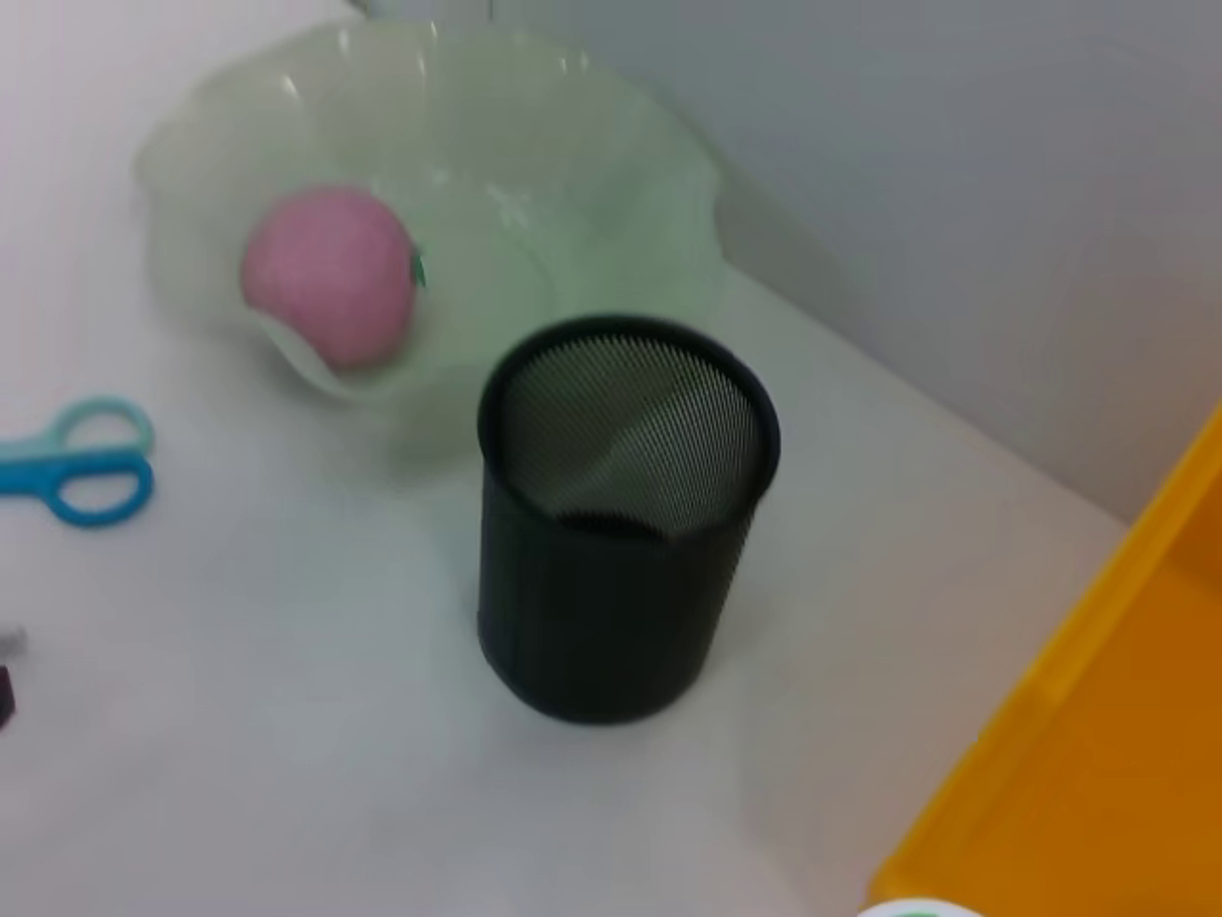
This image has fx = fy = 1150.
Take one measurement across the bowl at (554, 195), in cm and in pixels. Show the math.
Actual size ≈ 21.2 cm
Opposite edges: (149, 216), (713, 216)
Apparent size = 713 - 149 = 564 px
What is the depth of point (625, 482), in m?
0.397
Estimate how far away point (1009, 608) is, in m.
0.421
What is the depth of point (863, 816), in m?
0.363
